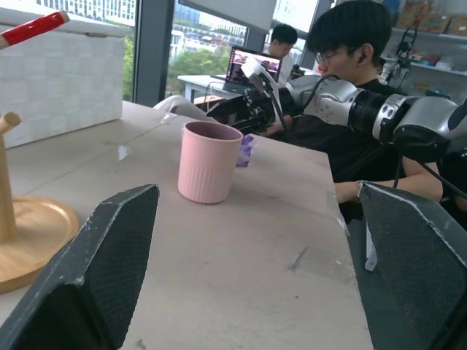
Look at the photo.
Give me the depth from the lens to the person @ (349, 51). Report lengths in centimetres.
Roughly 84.6 cm.
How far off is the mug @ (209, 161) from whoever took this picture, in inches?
Roughly 14.8 in.
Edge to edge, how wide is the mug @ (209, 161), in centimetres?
Roughly 7.4 cm.
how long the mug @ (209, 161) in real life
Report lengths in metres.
Roughly 0.117 m.
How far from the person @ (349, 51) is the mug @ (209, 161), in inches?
Roughly 27.4 in.
